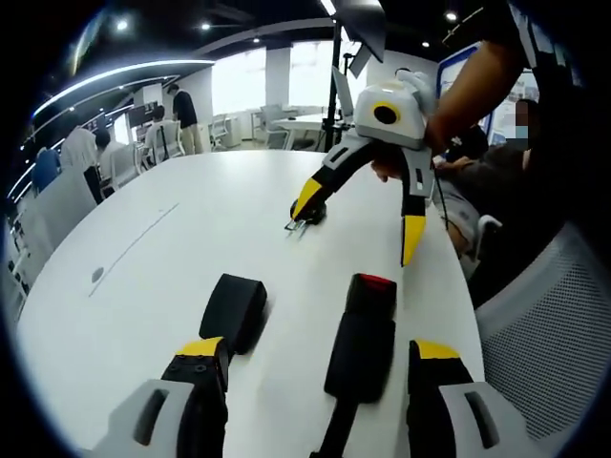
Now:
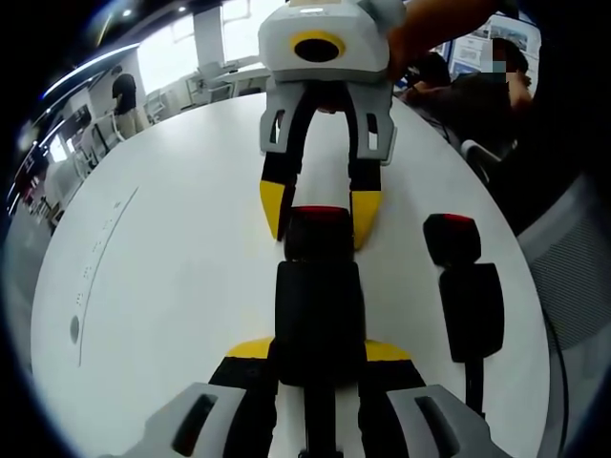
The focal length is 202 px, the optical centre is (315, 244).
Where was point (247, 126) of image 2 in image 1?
[269, 182]
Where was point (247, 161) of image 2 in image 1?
[254, 211]
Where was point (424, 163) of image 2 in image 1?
[393, 234]
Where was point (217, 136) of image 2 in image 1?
[245, 184]
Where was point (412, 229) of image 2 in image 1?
[341, 284]
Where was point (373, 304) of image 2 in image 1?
[279, 323]
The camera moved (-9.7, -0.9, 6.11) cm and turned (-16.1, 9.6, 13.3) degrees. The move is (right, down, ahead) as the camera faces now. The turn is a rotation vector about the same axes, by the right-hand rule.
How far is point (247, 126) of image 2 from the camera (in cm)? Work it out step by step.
Match in image 1: (269, 182)
Lens distortion: too large to triangulate
Depth by eye ≈ 30.8 cm
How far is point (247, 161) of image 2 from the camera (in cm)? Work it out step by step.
Match in image 1: (254, 211)
Lens distortion: too large to triangulate
Depth by eye ≈ 23.6 cm
